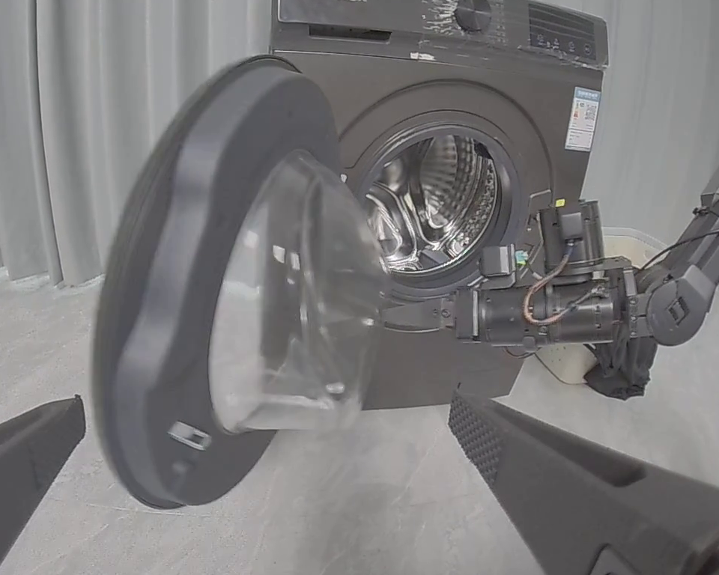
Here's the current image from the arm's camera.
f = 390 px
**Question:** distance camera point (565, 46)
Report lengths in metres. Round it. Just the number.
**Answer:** 0.55

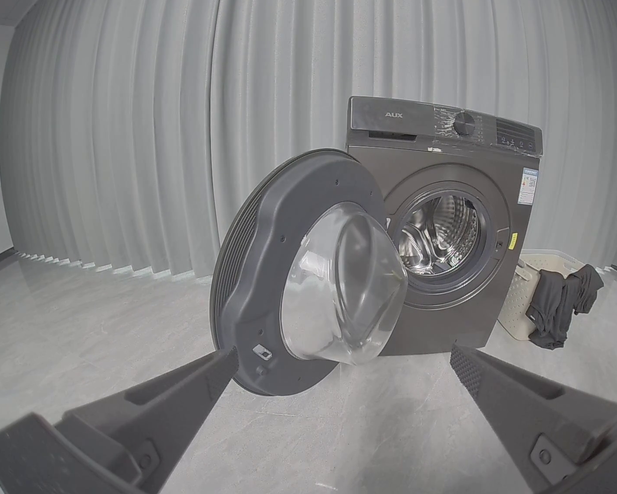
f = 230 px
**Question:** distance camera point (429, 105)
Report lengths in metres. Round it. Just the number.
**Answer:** 0.45

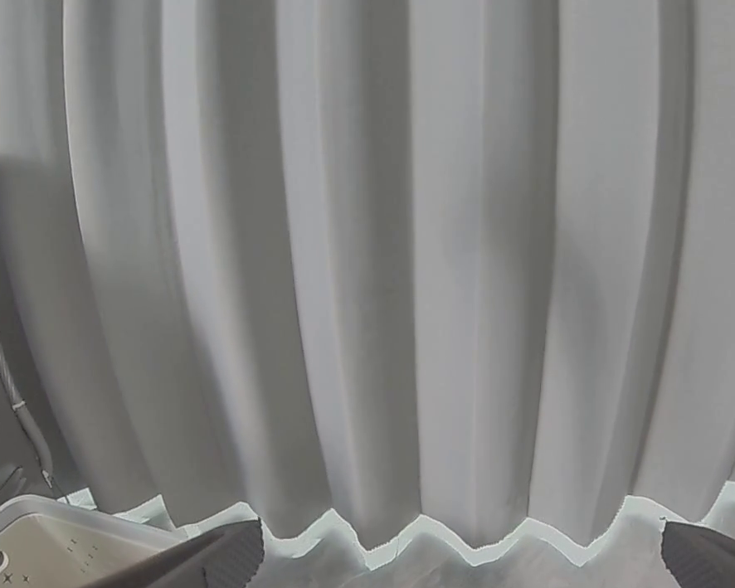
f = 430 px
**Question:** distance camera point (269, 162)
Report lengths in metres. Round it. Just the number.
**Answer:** 0.62

